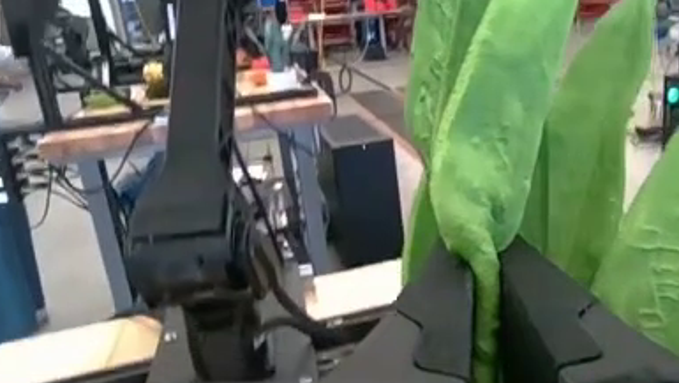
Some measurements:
If I'm looking through this camera, how far away is the spot at pixel x=417, y=355? (Unit: millimetres)
=> I'd say 62mm.
How far into the scene is the spot at pixel x=106, y=202, counting from the camera? (Unit: millimetres)
=> I'd estimate 1687mm.
Looking at this photo, what's the depth of the spot at pixel x=141, y=334? (Unit: millimetres)
=> I'd say 581mm.
Work out how far the spot at pixel x=89, y=255 is from the camera's viewpoint. (Unit: millimetres)
=> I'd estimate 2909mm.
